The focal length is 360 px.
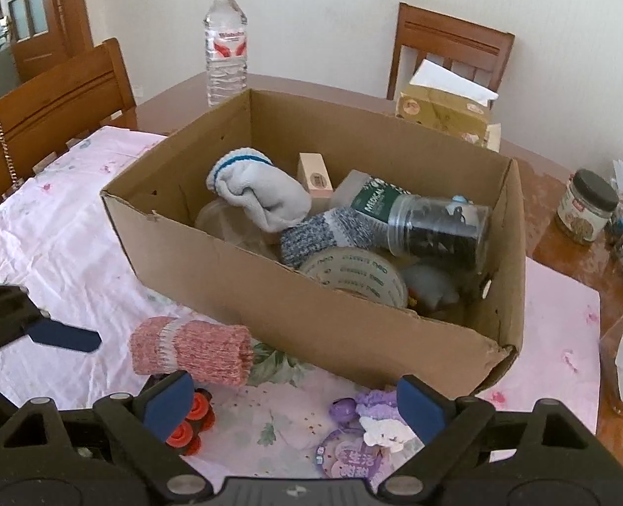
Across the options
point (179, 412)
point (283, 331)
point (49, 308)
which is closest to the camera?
point (179, 412)

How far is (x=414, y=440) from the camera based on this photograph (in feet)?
0.744

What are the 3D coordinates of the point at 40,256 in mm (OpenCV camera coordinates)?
(-302, -5, 332)

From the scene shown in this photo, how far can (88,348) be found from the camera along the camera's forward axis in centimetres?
22.3

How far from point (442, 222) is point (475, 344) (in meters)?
0.117

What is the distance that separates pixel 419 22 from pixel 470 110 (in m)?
0.806

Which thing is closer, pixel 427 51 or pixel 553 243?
pixel 553 243

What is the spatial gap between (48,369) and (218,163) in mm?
236

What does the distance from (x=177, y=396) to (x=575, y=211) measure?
1.587 ft

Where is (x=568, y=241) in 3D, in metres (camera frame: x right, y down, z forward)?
(0.340, -0.025, 0.402)

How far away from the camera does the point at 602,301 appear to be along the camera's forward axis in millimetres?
333

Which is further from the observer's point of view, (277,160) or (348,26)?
(348,26)

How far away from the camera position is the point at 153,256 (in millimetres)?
261

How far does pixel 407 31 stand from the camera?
3.433ft

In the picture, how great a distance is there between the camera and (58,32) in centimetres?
143.0

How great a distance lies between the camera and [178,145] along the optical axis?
30.6 cm

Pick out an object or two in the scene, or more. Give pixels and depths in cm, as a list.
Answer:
- purple toy (367, 424): 21.5 cm
- tape roll (359, 275): 29.3 cm
- tissue box (447, 106): 46.4 cm

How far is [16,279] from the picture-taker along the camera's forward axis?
308mm
